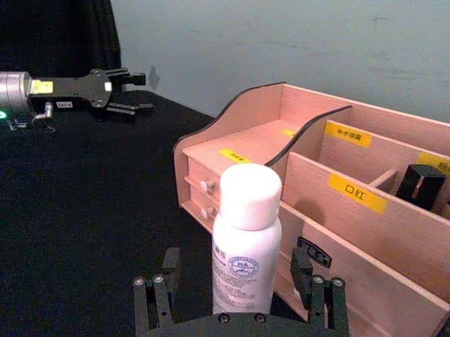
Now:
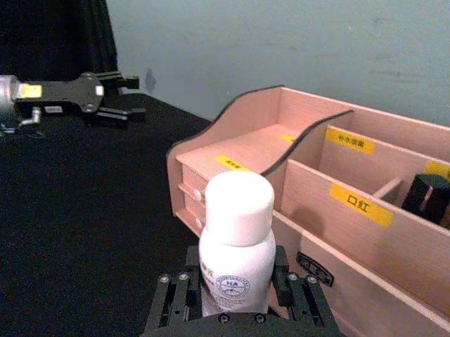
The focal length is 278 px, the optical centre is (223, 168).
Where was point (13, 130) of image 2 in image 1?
[24, 124]
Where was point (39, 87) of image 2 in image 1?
[51, 83]
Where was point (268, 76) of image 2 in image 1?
[270, 73]
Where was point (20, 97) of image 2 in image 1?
[33, 92]
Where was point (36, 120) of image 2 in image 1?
[48, 115]
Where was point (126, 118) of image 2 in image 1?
[134, 113]
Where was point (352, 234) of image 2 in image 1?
[349, 221]
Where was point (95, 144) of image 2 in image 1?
[102, 139]
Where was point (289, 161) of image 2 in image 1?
[290, 153]
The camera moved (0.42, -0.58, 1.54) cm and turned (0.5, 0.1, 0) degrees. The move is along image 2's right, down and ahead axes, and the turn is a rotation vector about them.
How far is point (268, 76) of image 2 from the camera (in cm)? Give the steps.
Match in image 1: (270, 73)
Lens distortion: small
Without the rotation = (270, 73) rotated by (-0.5, -0.1, 0) degrees = (269, 76)
Parallax in x = 269 − 268 = 1 px, too small to triangulate
Depth ≈ 49.5 cm
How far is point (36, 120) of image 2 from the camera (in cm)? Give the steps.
Match in image 1: (48, 115)
Lens distortion: small
Without the rotation = (48, 115) rotated by (-0.5, -0.1, 0) degrees = (48, 117)
Parallax in x = 48 − 36 = 12 px
Pixels from centre = 48 − 223 = -175 px
Depth = (focal length × move right − pixels from centre × move ahead) ÷ parallax = (278 × 0.42 − (-175) × 1.54) ÷ 12 = (116.76 − (-269.5)) ÷ 12 = 386.26 ÷ 12 = 32.2 cm
